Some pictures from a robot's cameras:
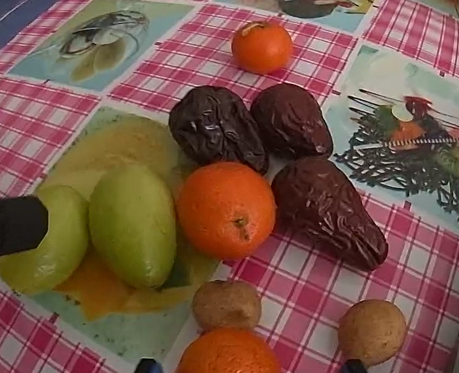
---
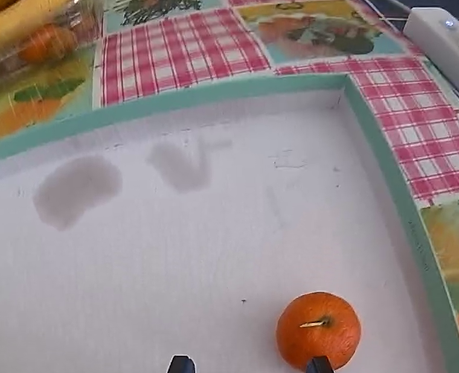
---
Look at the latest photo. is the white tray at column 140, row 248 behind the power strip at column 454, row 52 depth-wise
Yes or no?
no
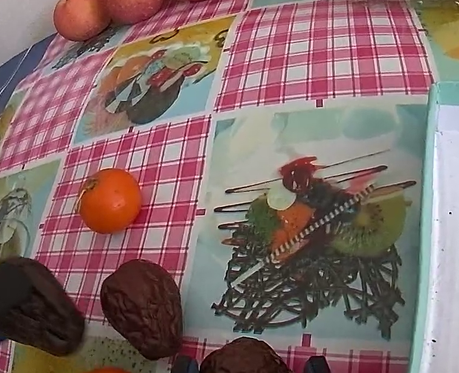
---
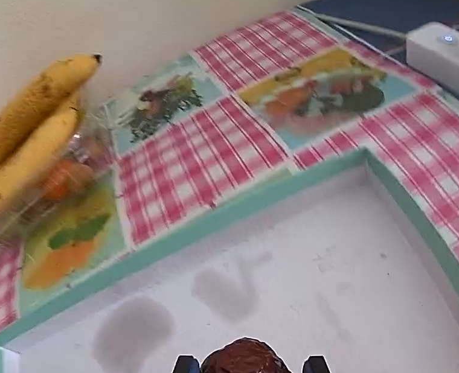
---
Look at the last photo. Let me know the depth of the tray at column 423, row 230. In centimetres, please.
16.2 centimeters
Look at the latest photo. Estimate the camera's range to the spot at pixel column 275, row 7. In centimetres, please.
41.9 centimeters
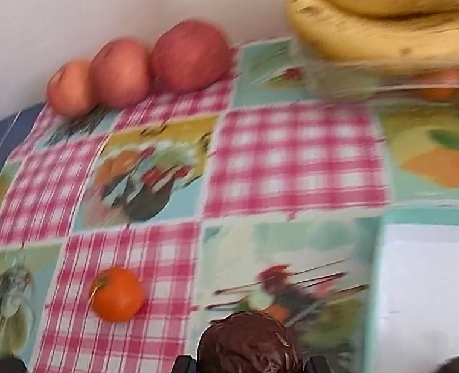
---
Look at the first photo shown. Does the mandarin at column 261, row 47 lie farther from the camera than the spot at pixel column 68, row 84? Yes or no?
no
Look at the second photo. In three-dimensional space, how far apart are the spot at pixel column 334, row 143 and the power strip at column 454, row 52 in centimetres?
14.9 centimeters
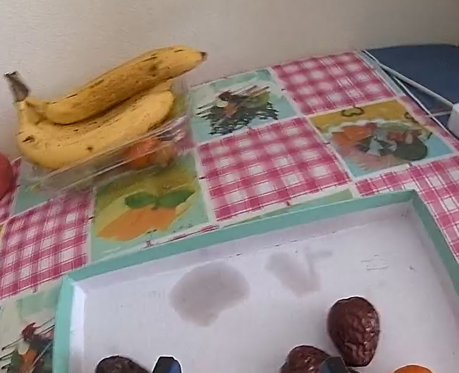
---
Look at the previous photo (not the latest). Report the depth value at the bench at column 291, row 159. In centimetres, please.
25.4 centimeters
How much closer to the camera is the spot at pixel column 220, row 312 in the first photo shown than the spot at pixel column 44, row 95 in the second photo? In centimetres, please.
14.2 centimeters
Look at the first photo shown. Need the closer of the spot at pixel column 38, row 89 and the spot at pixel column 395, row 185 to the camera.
the spot at pixel column 395, row 185
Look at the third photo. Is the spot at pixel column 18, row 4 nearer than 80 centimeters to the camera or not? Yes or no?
yes
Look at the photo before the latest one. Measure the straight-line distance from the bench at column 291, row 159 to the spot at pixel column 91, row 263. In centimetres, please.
16.2 centimeters
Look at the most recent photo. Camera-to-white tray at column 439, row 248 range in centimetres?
23.0 centimeters
